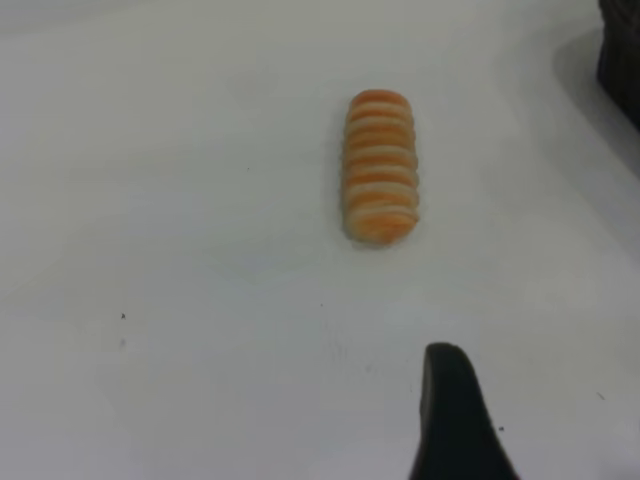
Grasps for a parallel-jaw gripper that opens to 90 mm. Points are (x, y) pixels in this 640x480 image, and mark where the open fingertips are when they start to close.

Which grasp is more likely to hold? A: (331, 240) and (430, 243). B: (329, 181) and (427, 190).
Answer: B

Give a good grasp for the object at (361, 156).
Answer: [[330, 171], [425, 176]]

